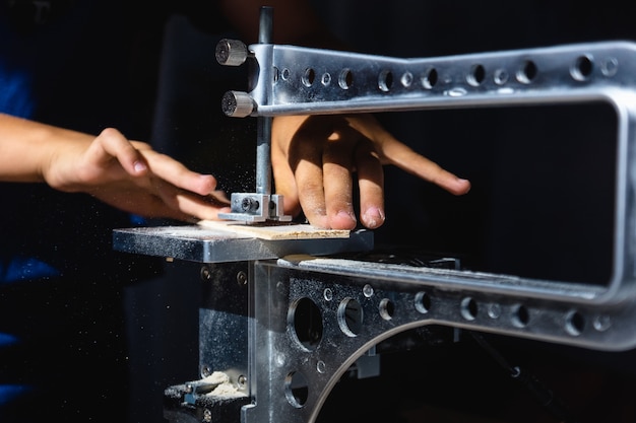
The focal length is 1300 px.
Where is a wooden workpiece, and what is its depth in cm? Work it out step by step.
Location: (274, 230)
Endpoints: (198, 223), (348, 235)
Size in the image = √((348 - 198)² + (235 - 223)²) = 150 px
Physical size ≈ 11.5 cm
Depth = focal length × physical size / size in the image = 1300 × 11.5 / 150 = 99.7 cm
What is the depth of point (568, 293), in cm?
80.6
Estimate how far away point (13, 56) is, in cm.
107.8
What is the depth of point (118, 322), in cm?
110.0
